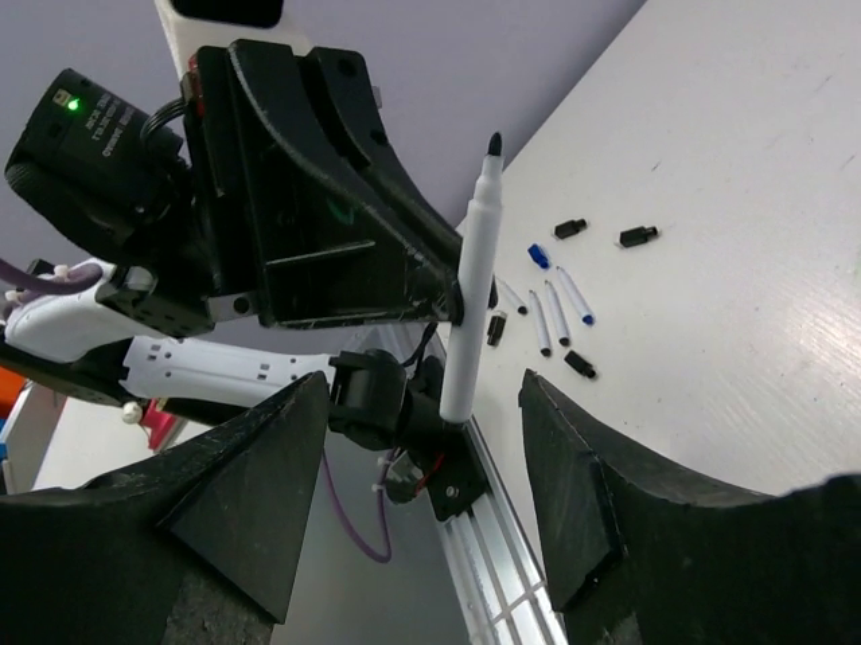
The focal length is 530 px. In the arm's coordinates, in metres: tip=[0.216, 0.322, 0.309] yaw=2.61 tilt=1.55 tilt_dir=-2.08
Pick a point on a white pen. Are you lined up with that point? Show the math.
White pen: at (575, 296)
Where the gripper would land if it went straight down: (806, 566)
Gap right in the picture ≈ -0.107 m
Gap up in the picture ≈ 0.269 m
Picture right, in the arm's axes = (cos(yaw), sin(yaw)) = (cos(2.61), sin(2.61)) = (-0.862, 0.507)
Picture up, in the arm's axes = (-sin(yaw), cos(yaw)) = (-0.507, -0.862)
Move = gap right × picture right + gap up × picture up = -0.107 × (-0.862, 0.507) + 0.269 × (-0.507, -0.862) = (-0.044, -0.286) m
Goal = tip + move = (0.216, 0.322) + (-0.044, -0.286) = (0.172, 0.036) m
Distance to move = √((-0.044)² + (-0.286)²) = 0.289 m
Lined up (within 0.02 m)? 0.289 ≥ 0.02, so no
